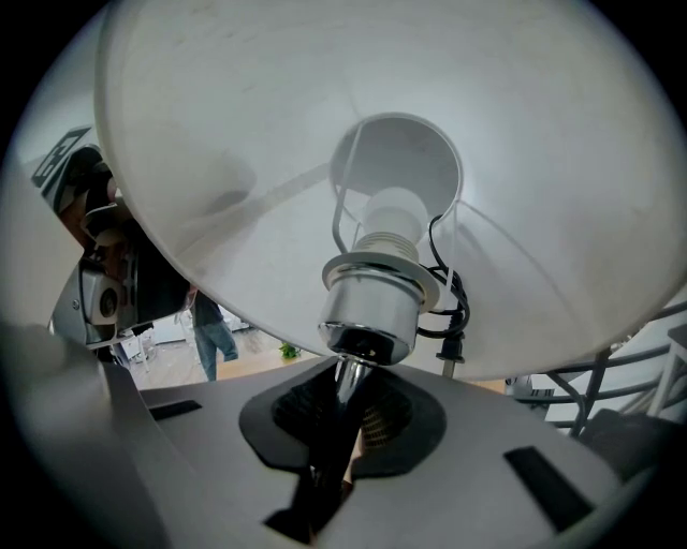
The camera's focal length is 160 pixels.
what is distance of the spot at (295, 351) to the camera roughly 94.6 cm
